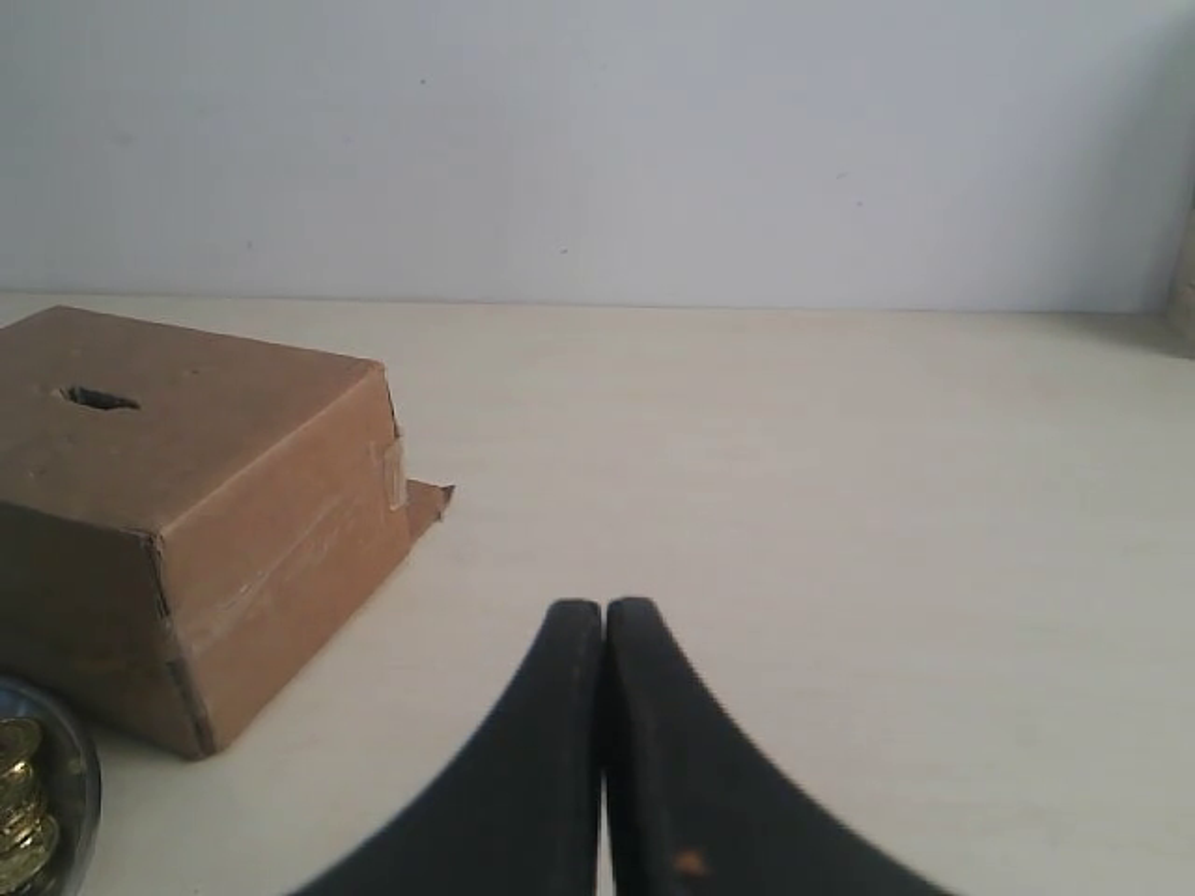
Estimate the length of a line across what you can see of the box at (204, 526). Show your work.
True size ≈ 17.0 cm
Edge pixels: (166, 747), (237, 338)
Size in pixels = √((237 − 166)² + (747 − 338)²) = 415 px
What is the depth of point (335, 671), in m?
0.38
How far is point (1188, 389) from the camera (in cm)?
57.8
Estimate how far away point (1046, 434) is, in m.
0.53
